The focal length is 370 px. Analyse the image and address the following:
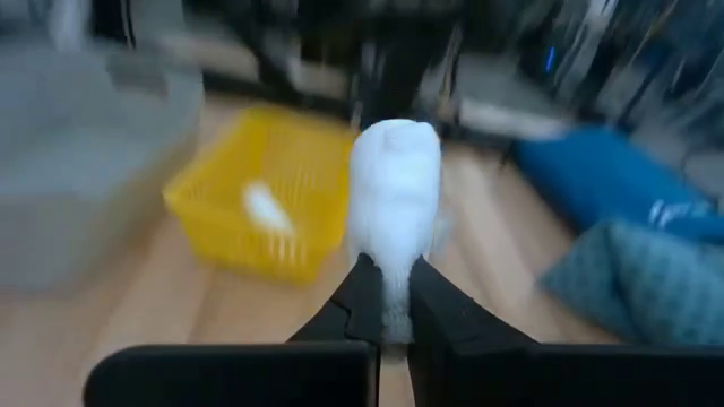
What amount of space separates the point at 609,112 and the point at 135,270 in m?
4.351

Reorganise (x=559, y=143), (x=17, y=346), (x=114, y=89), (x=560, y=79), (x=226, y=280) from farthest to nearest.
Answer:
(x=560, y=79), (x=559, y=143), (x=114, y=89), (x=226, y=280), (x=17, y=346)

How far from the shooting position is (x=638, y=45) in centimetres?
332.3

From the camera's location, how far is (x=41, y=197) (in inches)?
7.33

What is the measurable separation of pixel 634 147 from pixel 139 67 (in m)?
0.575

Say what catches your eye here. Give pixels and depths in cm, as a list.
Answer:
- white packet [394,271]: 9.6 cm

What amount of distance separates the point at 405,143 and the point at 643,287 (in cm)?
26.5

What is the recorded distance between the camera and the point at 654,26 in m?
3.214

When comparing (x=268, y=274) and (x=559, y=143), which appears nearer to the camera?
(x=268, y=274)

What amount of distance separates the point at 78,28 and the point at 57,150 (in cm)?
17.4

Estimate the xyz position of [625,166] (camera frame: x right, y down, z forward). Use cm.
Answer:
(31.4, -4.6, 42.7)

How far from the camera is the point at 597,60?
11.621 ft

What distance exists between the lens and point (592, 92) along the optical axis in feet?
11.974

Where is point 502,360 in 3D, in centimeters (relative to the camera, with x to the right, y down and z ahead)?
(1.8, 1.9, 4.6)

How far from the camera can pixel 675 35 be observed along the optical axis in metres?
3.127

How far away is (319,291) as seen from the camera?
0.880ft

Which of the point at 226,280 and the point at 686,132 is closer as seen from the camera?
the point at 226,280

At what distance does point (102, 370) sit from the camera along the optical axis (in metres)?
0.035
